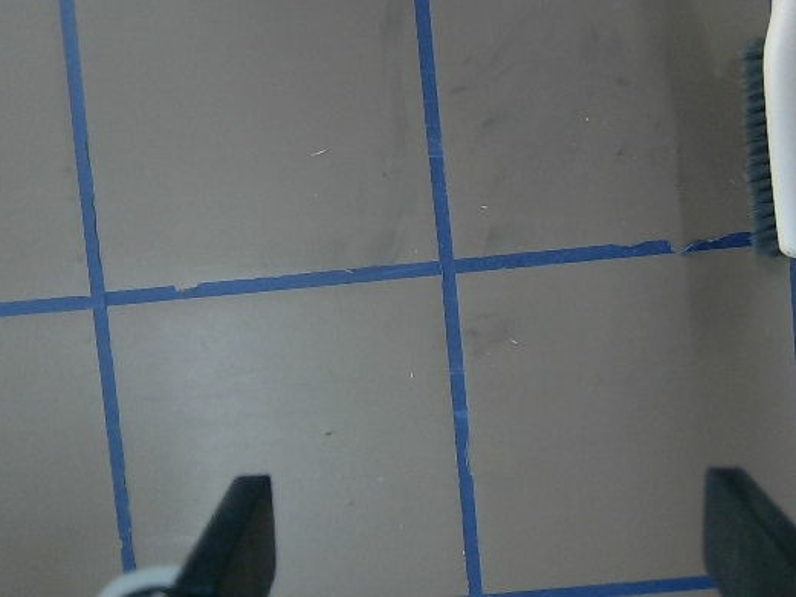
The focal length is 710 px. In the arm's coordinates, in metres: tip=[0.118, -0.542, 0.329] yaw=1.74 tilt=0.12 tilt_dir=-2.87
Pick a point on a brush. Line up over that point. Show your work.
Brush: pixel (787, 77)
Going straight down, the gripper lands at: (461, 323)
Offset right in the image ≈ 0.195 m
Offset up in the image ≈ 0.150 m
Image right, in the arm's axes = (cos(yaw), sin(yaw)) = (cos(1.74), sin(1.74)) = (-0.168, 0.986)
Image up, in the arm's axes = (-sin(yaw), cos(yaw)) = (-0.986, -0.168)
Move = offset right · image right + offset up · image up = 0.195 · (-0.168, 0.986) + 0.150 · (-0.986, -0.168) = (-0.181, 0.167) m
Goal = tip + move = (0.118, -0.542) + (-0.181, 0.167) = (-0.063, -0.375) m
Length of the move = √((-0.181)² + 0.167²) = 0.246 m
Lined up before moving (within 0.02 m)? 0.246 ≥ 0.02, so no
